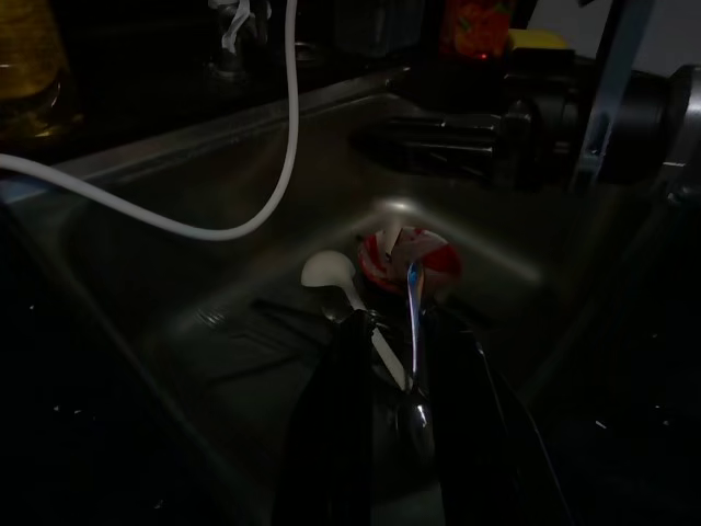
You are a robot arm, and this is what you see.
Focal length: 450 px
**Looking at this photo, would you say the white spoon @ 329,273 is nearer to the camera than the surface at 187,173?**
no

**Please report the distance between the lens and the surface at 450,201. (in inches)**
I'd say 25.3 inches.

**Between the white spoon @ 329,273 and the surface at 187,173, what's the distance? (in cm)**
Close to 19.2 centimetres.

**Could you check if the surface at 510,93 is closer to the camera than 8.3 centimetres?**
no

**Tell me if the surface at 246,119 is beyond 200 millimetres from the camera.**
yes

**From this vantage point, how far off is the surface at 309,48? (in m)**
I'd estimate 0.555 metres.

